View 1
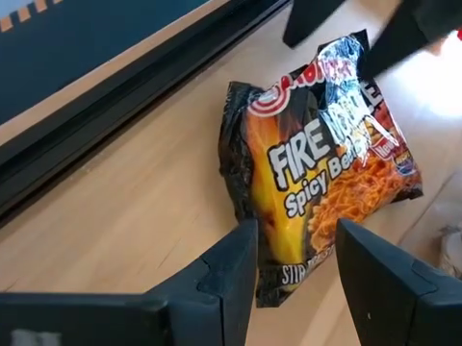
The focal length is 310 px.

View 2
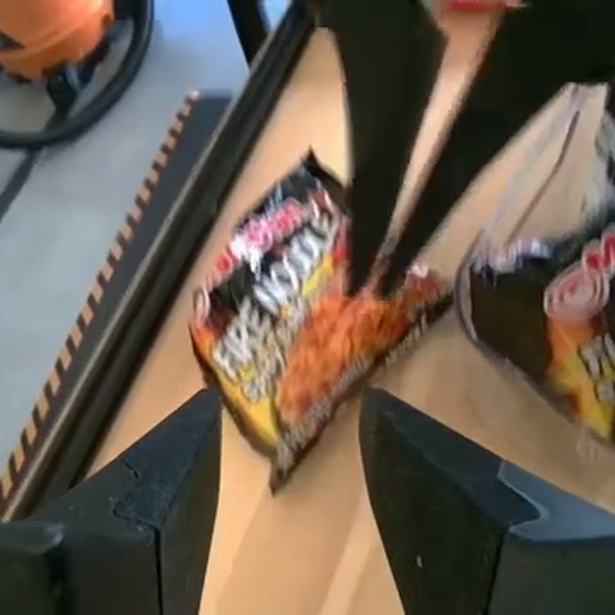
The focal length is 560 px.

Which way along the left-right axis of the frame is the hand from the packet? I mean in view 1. left
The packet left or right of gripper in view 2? right
